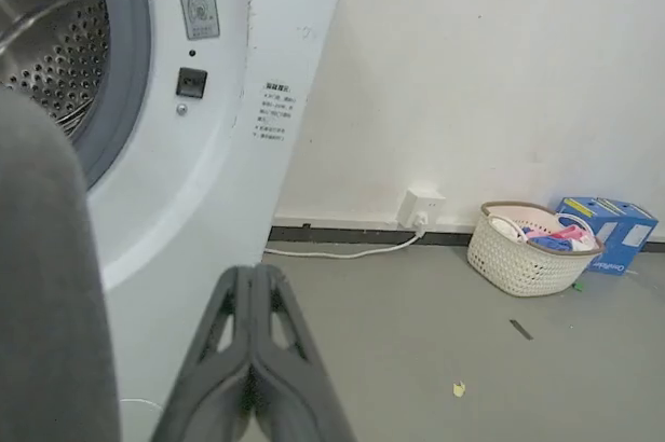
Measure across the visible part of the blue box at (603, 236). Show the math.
Actual span ≈ 20.5 cm
Opposite edges: (599, 271), (609, 199)
Span in pixels = √((609 − 599)² + (271 − 199)²) = 73 px
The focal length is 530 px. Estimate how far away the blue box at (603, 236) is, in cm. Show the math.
Depth = focal length × actual span ÷ span in pixels = 530 × 20.5 ÷ 73 = 148.8 cm
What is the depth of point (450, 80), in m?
1.114
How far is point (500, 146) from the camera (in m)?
1.265
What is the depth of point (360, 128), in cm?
111.1
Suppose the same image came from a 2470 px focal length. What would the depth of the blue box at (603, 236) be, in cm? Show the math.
Depth = focal length × actual span ÷ span in pixels = 2470 × 20.5 ÷ 73 = 693.6 cm
